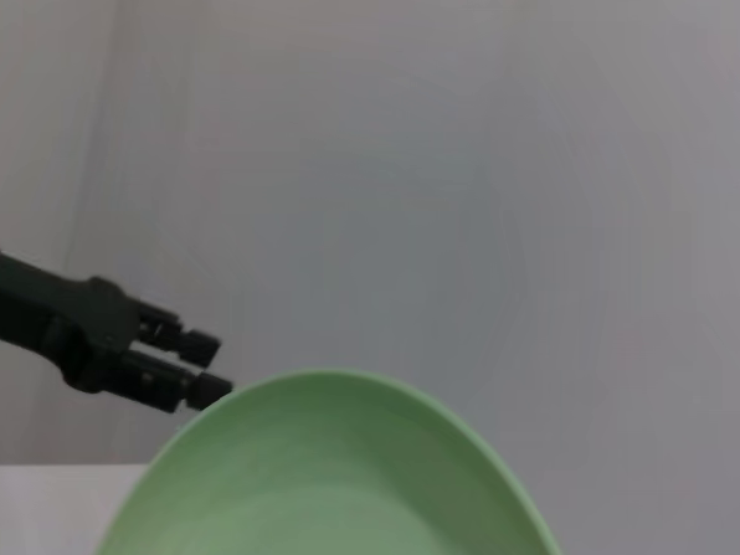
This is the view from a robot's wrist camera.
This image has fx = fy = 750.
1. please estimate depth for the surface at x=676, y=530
Approximately 45 centimetres.
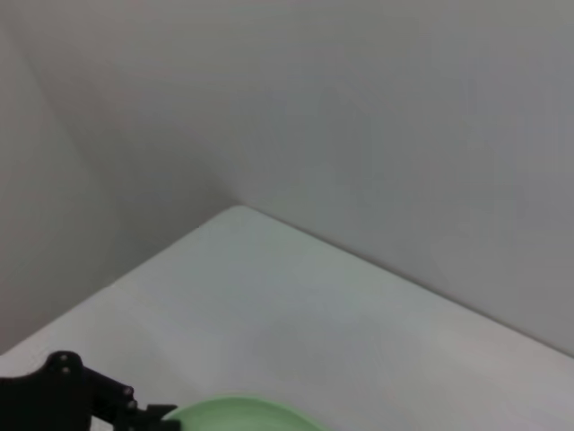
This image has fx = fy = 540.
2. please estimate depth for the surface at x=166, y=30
Approximately 61 centimetres.
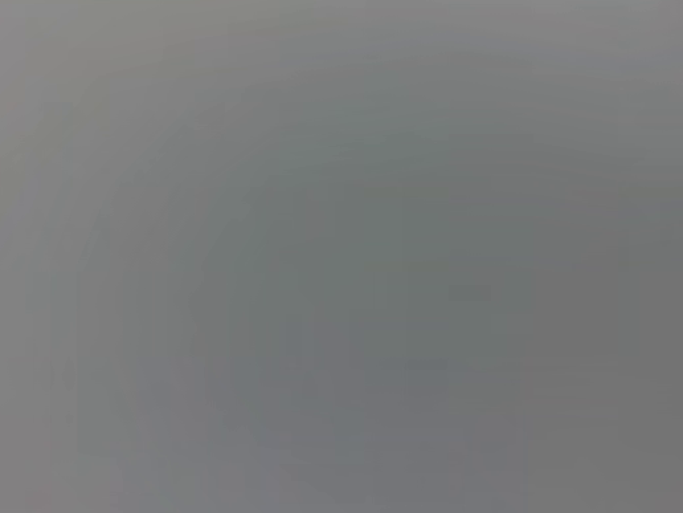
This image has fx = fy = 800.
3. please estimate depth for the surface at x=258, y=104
Approximately 41 centimetres.
